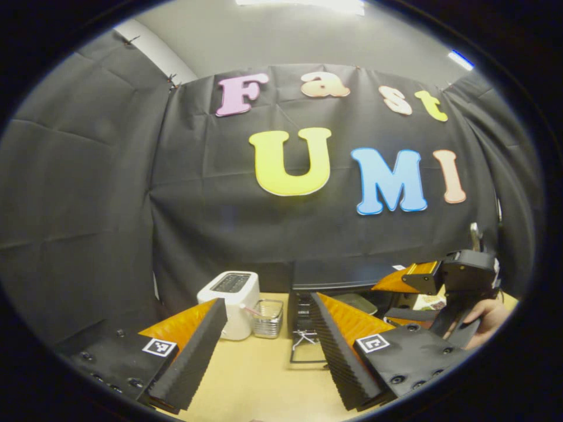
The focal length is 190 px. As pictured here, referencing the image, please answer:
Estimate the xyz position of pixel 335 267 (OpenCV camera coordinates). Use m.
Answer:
(0.163, 0.189, 0.520)

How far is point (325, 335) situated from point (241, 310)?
0.387m

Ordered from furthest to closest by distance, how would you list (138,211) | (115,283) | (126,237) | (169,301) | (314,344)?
1. (169,301)
2. (138,211)
3. (126,237)
4. (115,283)
5. (314,344)

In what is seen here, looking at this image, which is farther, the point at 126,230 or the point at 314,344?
the point at 126,230

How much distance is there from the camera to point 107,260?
425 millimetres

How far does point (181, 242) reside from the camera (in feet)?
2.499

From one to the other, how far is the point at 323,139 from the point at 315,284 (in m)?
0.653

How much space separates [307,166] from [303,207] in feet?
0.645

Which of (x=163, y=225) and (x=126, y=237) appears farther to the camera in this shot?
(x=163, y=225)

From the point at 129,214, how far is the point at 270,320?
683mm

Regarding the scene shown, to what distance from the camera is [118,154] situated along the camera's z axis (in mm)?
537

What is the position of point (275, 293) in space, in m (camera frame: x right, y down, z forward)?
(-0.020, 0.413, 0.757)

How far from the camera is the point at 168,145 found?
0.787 m

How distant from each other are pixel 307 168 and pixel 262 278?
1.823 feet

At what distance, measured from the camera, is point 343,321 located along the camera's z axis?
3.69 inches

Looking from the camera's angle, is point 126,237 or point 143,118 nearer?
point 126,237

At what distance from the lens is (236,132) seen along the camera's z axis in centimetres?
79.7

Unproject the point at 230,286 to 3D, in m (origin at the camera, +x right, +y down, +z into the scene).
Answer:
(-0.134, 0.232, 0.452)

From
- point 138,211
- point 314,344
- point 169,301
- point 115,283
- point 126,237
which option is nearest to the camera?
point 314,344

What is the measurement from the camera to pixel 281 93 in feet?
2.688

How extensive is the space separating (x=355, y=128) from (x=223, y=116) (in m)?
0.654

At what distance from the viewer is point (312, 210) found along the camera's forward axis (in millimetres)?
735

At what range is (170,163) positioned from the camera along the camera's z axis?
775 millimetres
